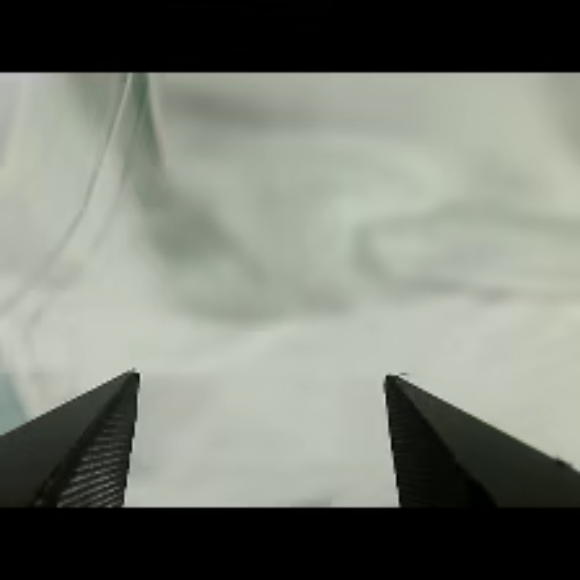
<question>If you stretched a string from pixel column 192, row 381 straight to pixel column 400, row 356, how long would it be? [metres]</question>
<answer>0.083 metres</answer>
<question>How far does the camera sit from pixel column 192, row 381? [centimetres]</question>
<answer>23.3 centimetres</answer>
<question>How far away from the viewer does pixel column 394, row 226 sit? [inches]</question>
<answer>8.3 inches</answer>
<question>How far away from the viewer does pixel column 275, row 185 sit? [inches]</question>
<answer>7.5 inches</answer>
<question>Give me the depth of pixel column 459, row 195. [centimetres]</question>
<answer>20.9 centimetres</answer>
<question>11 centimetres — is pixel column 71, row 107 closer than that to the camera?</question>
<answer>nope</answer>
